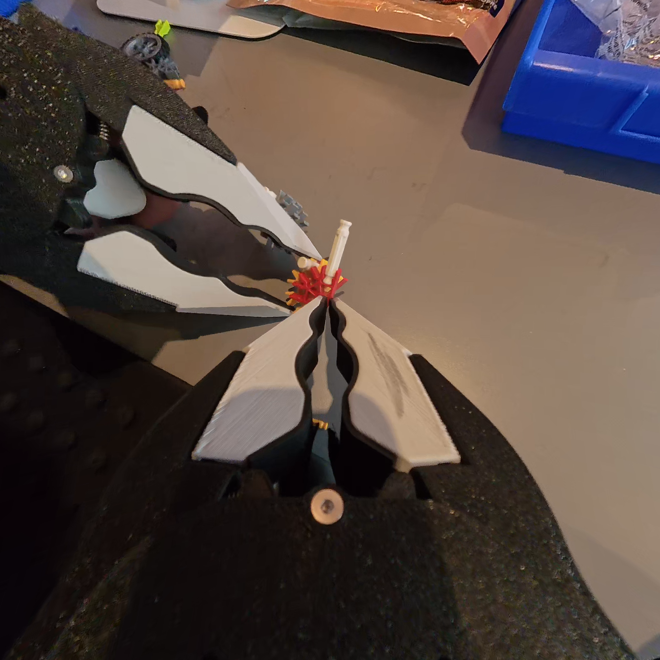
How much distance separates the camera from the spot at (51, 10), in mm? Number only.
309

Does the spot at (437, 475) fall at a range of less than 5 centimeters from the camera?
Nope.

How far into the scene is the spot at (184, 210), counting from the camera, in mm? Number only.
209

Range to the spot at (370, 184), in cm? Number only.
20.2

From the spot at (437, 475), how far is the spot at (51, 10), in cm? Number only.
57.0

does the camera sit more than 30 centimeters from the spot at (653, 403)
Nope.

